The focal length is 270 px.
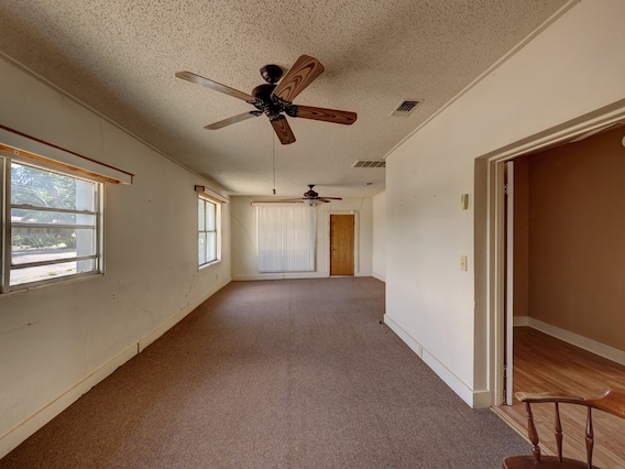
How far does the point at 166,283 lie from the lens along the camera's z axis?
3.70 m

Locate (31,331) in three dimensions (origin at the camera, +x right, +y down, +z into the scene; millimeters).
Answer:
(-1862, 646, 1801)

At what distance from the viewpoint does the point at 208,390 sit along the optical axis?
225 centimetres

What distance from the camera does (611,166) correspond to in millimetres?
2726

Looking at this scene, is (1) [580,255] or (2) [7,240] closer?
(2) [7,240]

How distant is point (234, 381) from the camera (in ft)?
7.79

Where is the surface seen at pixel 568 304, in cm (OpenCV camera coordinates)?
(309, 84, 314)

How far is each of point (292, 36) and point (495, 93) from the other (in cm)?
134

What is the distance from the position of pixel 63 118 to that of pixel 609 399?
3478mm

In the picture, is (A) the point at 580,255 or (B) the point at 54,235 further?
(A) the point at 580,255

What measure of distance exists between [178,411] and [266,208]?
230 inches

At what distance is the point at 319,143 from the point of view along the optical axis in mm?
3179

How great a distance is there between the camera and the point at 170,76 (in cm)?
184

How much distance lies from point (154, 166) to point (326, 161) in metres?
2.27

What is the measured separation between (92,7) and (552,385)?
400cm

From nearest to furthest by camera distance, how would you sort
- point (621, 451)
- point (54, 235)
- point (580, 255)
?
1. point (621, 451)
2. point (54, 235)
3. point (580, 255)

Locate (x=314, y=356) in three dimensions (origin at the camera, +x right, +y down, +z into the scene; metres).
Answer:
(0.02, 1.30, 2.83)

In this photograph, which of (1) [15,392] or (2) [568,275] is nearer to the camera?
(1) [15,392]

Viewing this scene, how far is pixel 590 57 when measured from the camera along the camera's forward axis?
45.9 inches

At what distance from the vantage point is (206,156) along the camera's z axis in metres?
3.75

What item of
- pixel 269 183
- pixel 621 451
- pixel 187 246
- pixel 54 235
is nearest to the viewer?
pixel 621 451

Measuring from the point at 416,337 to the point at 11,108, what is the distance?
3727 mm

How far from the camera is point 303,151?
3.48 meters
